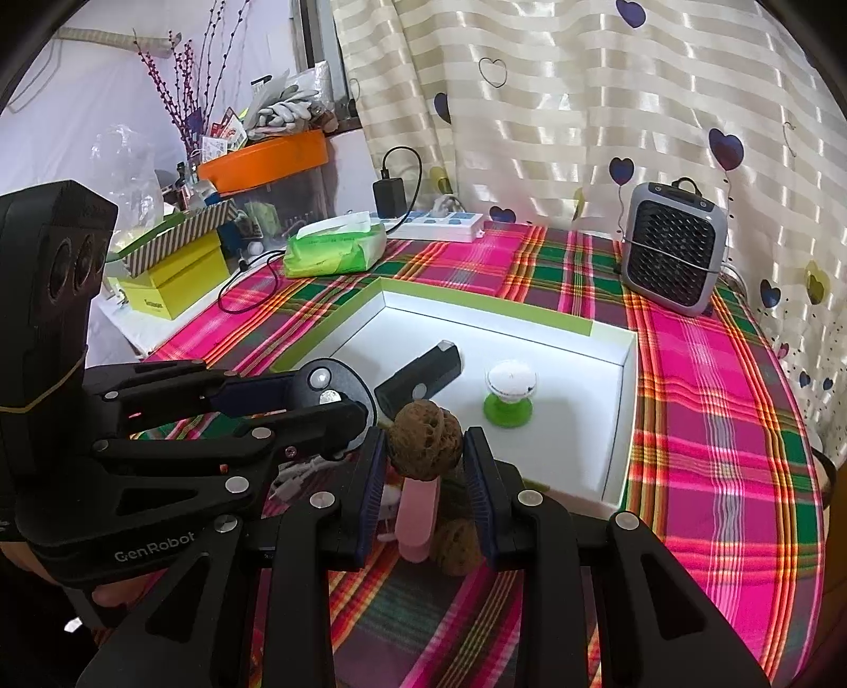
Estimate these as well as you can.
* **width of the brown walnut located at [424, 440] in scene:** 2.8 centimeters
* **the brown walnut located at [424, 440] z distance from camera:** 11.0 centimeters
